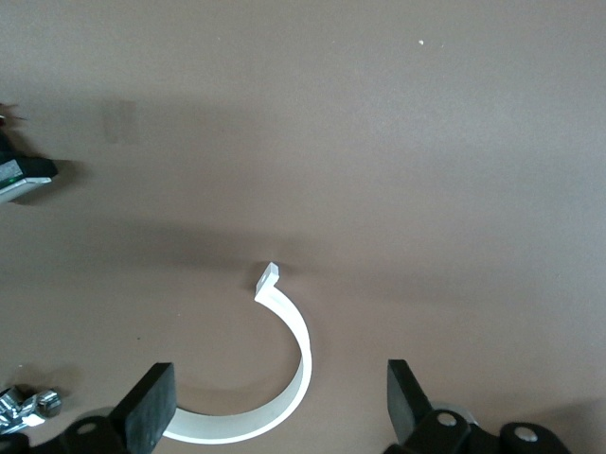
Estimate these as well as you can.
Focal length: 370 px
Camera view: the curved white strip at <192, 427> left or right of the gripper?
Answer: Left.
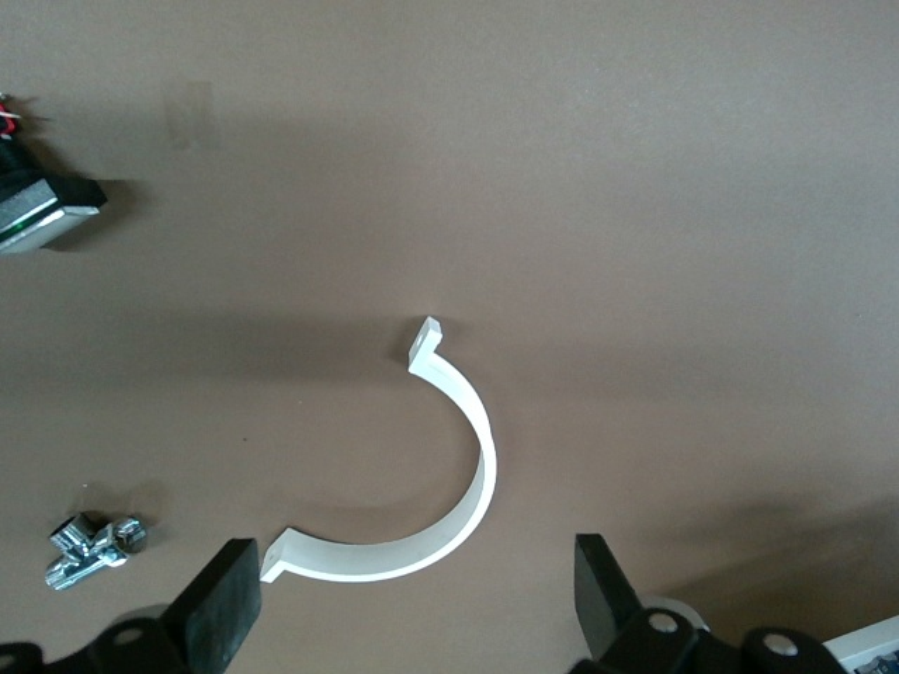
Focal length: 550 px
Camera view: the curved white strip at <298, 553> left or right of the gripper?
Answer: Left.
